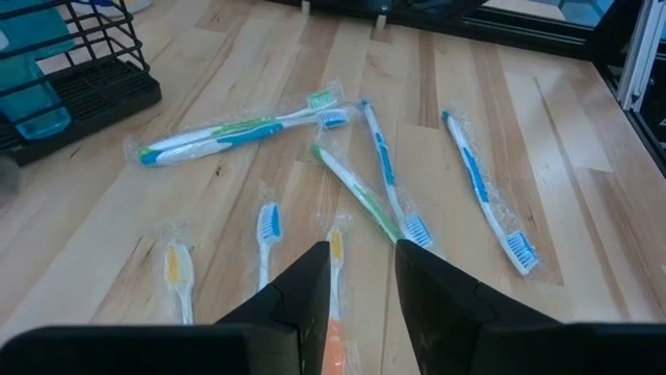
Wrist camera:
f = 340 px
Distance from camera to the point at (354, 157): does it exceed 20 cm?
yes
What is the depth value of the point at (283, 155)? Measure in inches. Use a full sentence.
Relative to the camera, the point at (283, 155) sits at a depth of 11.7 in.
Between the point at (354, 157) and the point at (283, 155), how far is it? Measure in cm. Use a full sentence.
The actual distance between the point at (283, 155) and the point at (354, 157) is close to 6.3 cm.
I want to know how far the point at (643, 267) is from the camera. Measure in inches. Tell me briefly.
The depth of the point at (643, 267) is 10.4 in.
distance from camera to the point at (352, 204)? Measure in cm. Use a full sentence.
In camera coordinates, the point at (352, 204) has a depth of 27.1 cm.
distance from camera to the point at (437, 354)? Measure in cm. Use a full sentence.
In this image, the depth of the point at (437, 354) is roughly 7.5 cm.
